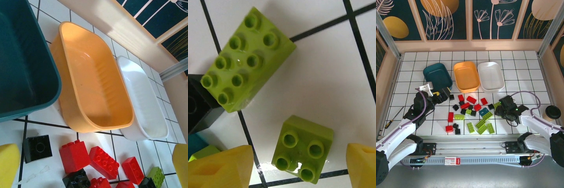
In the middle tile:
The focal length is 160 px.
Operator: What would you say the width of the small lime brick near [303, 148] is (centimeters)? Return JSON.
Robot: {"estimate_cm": 3.1}
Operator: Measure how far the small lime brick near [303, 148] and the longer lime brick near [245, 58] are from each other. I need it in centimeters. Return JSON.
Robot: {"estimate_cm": 6.6}
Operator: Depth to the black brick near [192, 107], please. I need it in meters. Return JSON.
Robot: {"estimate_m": 0.109}
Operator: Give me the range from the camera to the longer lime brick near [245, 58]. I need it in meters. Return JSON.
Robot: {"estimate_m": 0.097}
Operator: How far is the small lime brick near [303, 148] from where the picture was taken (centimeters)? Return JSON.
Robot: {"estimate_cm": 9.3}
